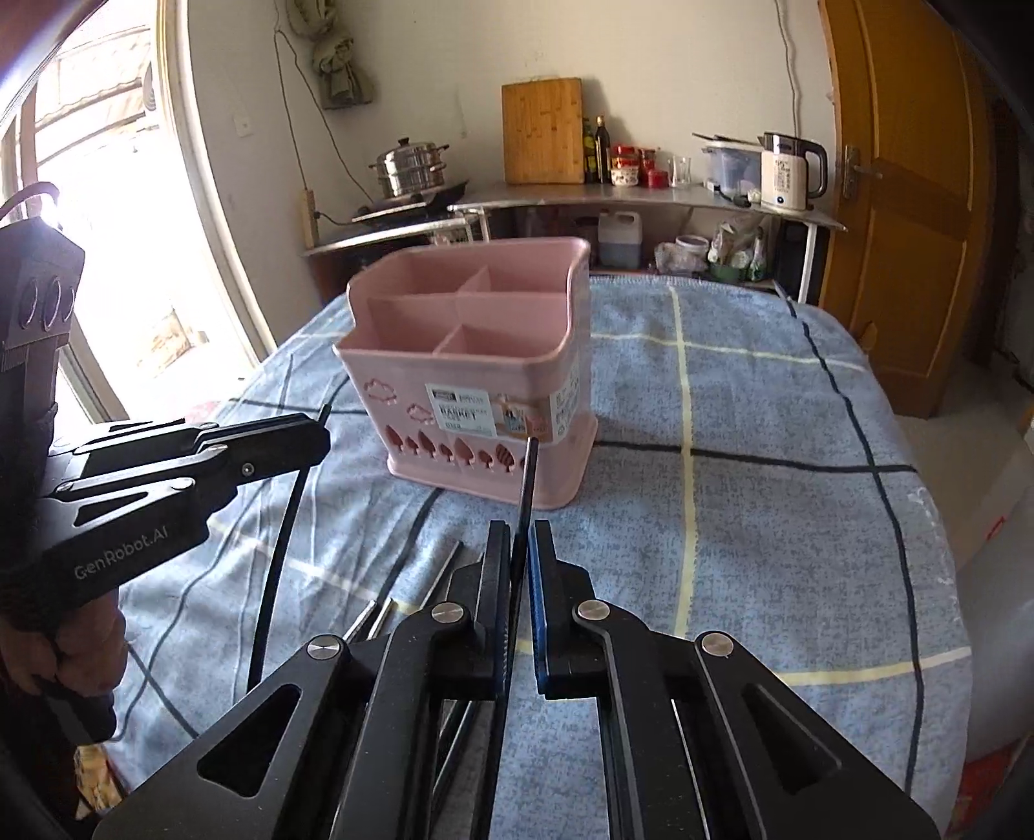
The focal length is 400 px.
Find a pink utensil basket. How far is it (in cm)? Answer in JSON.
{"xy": [446, 319], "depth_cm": 23.2}
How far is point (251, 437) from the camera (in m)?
0.118
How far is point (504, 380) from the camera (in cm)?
19.0
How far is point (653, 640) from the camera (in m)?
0.068
